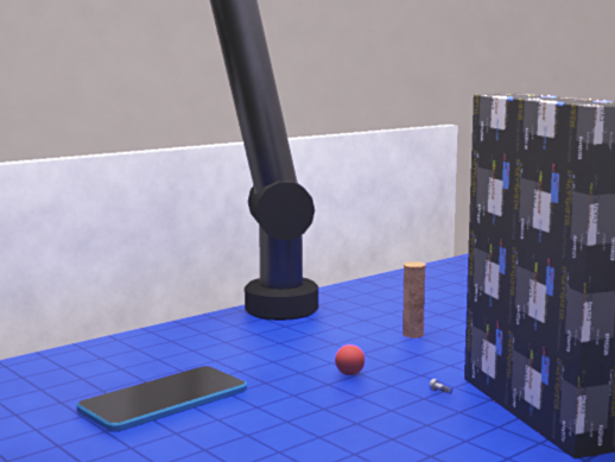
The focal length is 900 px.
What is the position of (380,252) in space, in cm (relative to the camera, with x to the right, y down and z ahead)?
(11.9, 3.5, 146.8)

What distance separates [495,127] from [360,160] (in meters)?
0.607

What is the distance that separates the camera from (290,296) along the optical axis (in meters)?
1.093

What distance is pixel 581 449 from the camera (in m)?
0.721

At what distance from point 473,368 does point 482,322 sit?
0.054 meters

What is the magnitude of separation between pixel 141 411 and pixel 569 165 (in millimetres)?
425

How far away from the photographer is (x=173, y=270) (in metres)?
1.214

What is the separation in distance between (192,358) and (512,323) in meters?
0.354

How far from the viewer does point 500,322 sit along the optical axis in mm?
821

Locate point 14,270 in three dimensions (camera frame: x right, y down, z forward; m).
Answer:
(-0.346, 0.046, 1.069)

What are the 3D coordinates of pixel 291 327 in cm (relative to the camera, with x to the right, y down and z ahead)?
(-1.9, 11.5, 107.5)

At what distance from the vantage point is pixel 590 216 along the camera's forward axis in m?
0.682

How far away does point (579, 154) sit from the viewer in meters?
0.688

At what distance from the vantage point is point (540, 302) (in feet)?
2.473

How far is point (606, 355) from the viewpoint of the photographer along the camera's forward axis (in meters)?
0.711

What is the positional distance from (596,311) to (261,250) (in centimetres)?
50.2

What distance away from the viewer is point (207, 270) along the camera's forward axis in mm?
1249
